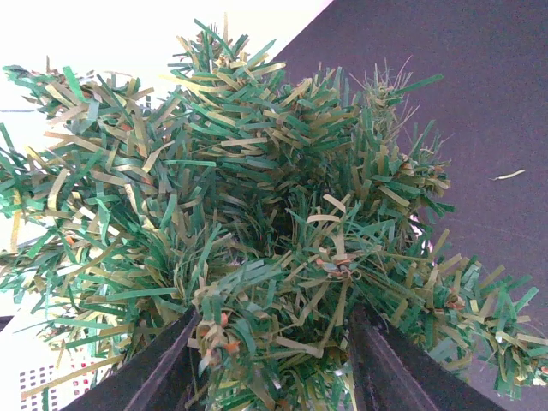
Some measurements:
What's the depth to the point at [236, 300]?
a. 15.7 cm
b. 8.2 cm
b.
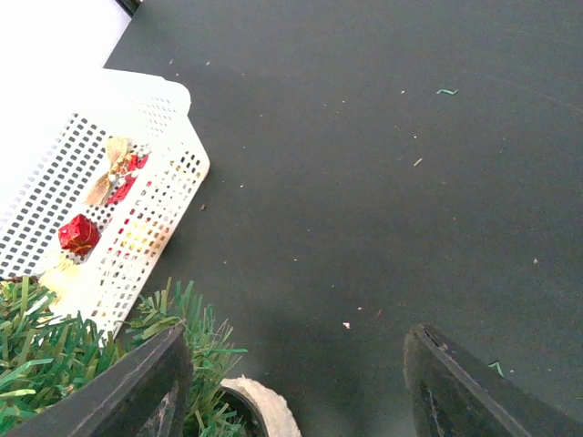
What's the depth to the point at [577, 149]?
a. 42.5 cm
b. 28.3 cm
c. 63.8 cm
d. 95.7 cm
b.
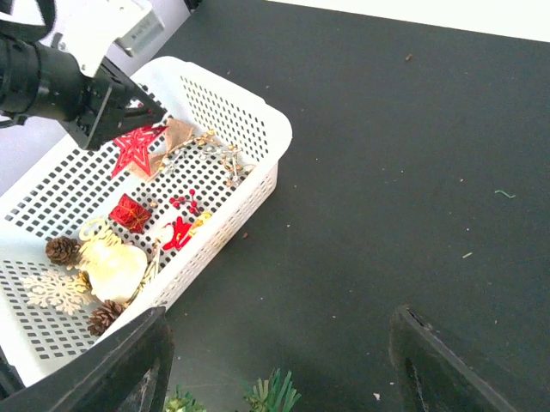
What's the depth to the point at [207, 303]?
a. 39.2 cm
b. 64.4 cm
a.
